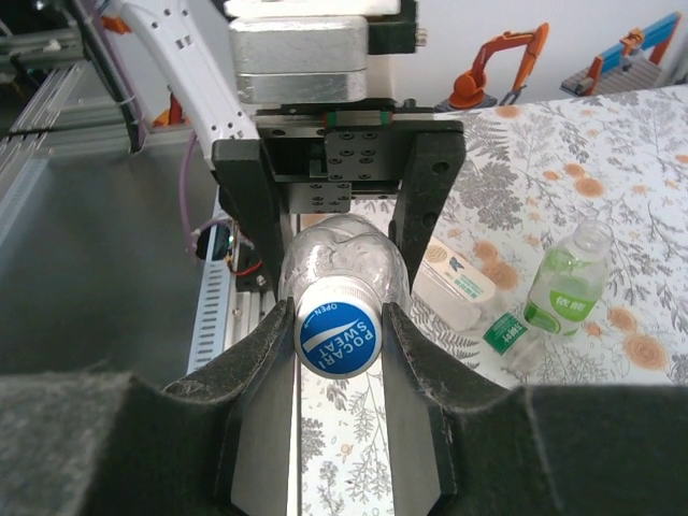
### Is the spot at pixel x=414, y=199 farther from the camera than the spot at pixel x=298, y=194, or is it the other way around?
The spot at pixel x=298, y=194

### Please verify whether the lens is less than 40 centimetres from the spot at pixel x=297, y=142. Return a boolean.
True

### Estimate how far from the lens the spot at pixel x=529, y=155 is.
67.4 centimetres

